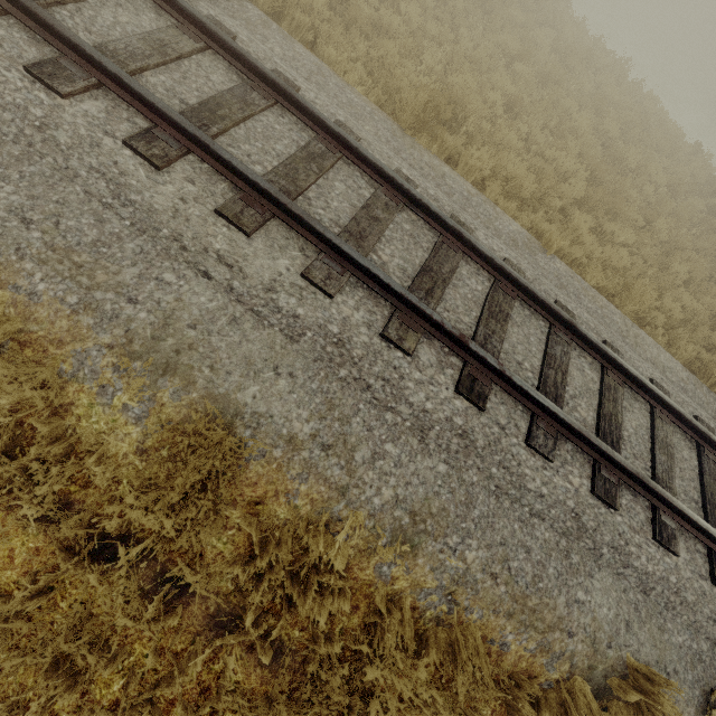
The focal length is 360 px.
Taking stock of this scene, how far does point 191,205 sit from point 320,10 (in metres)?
5.59

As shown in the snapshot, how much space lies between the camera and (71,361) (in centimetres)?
277

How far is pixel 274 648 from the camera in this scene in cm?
287

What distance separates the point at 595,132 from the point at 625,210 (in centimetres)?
406

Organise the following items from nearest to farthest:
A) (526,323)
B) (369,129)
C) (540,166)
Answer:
(526,323) → (369,129) → (540,166)

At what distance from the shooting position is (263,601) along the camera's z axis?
103 inches

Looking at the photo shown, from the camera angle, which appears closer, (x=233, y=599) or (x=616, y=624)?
(x=233, y=599)

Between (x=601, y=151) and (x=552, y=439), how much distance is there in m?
10.6

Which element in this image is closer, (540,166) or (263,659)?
(263,659)

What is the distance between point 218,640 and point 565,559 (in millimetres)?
3349

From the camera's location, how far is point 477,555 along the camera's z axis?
3.33 metres

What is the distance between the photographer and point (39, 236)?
9.29 ft

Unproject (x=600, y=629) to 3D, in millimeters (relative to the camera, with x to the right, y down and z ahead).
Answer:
(2404, 2692, 3553)

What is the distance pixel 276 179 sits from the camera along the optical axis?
3855 millimetres

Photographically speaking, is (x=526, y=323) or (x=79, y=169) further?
(x=526, y=323)

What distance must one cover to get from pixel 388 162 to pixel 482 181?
2.87 m

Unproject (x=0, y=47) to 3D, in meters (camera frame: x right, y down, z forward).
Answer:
(-3.17, -2.76, 3.18)

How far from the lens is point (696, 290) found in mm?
8500

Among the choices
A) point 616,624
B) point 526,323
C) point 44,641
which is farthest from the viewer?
point 526,323

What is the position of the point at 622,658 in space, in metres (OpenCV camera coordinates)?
(2.63, 2.98, 3.55)

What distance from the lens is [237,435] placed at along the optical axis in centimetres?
290

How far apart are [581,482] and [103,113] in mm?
6156

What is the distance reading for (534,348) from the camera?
464 centimetres
